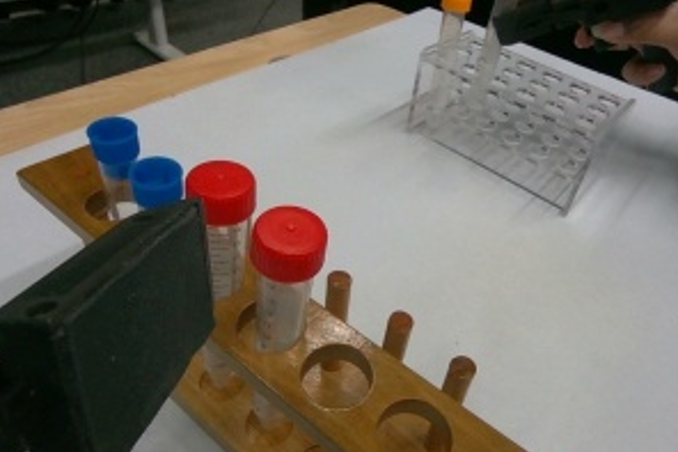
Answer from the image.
> How wide is the red cap at 289,235 from the gripper's point of view?
0.020 m
> Between the orange cap at 454,1 and the brown wooden tube rack, what's closest to the camera?
[1] the brown wooden tube rack
[2] the orange cap
1
> Find the depth of the red cap at 289,235.
[1] 0.098 m
[2] 0.138 m
2
